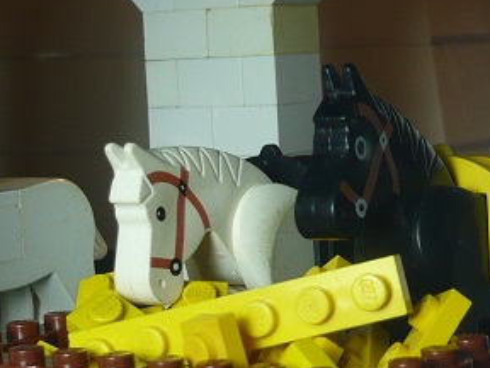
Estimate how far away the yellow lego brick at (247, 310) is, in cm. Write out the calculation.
Opposite edges: (67, 327), (411, 303)
Actual size ≈ 4.7 cm
Size in the image = √((411 − 67)² + (327 − 303)²) = 345 px
Focal length ≈ 1690 px
Depth = focal length × actual size / size in the image = 1690 × 4.7 / 345 = 23.0 cm
